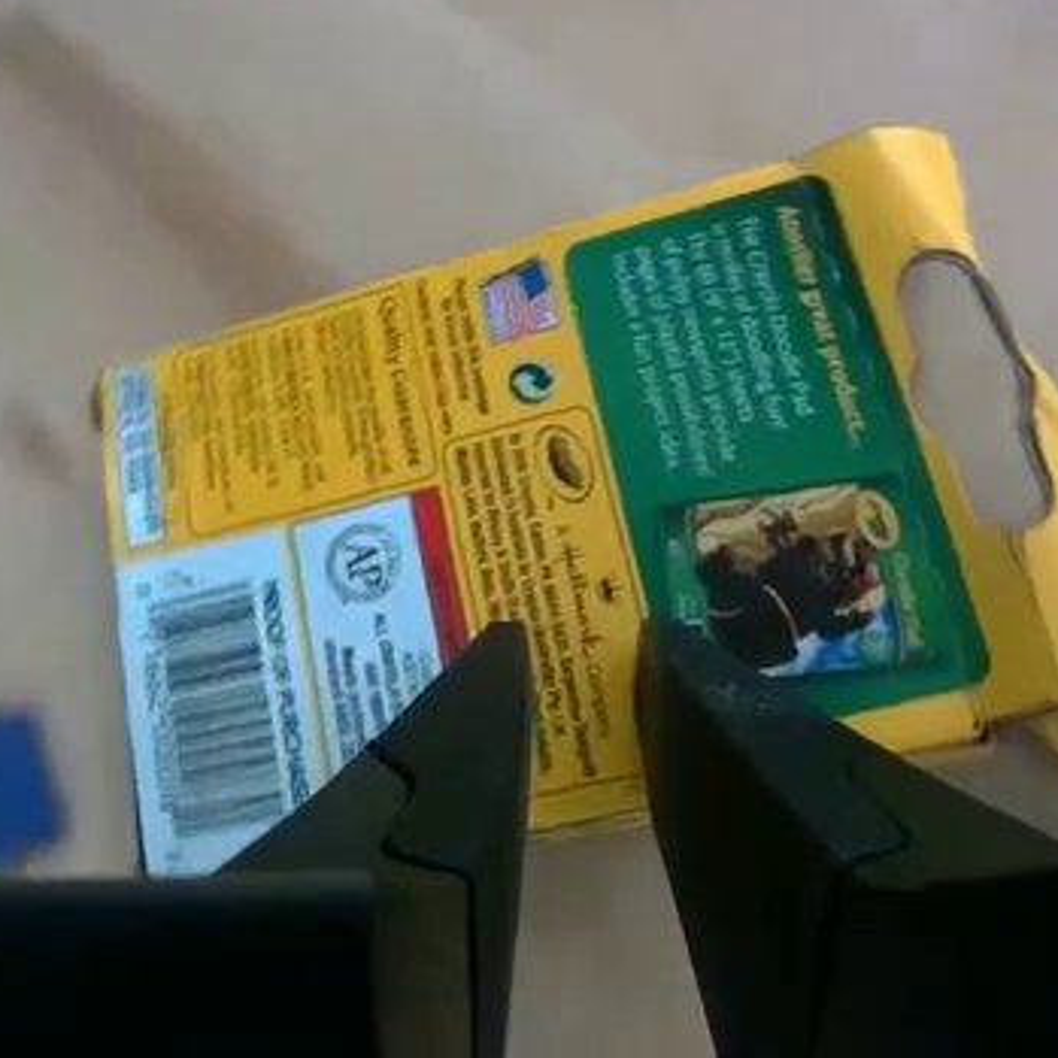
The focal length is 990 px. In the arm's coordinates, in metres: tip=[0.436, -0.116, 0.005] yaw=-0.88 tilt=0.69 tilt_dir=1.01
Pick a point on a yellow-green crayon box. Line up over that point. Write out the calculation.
Yellow-green crayon box: at (544, 498)
Where the gripper would land: (600, 672)
Offset right in the image ≈ -0.005 m
Offset up in the image ≈ 0.020 m
Image right, in the arm's axes = (cos(yaw), sin(yaw)) = (cos(-0.88), sin(-0.88)) = (0.637, -0.771)
Image up, in the arm's axes = (-sin(yaw), cos(yaw)) = (0.771, 0.637)
Move = offset right · image right + offset up · image up = -0.005 · (0.637, -0.771) + 0.020 · (0.771, 0.637) = (0.012, 0.017) m
Target = tip + move = (0.436, -0.116) + (0.012, 0.017) = (0.448, -0.099) m
Distance to move = √(0.012² + 0.017²) = 0.021 m
Lined up to begin with (within 0.02 m)? 0.021 ≥ 0.02, so no
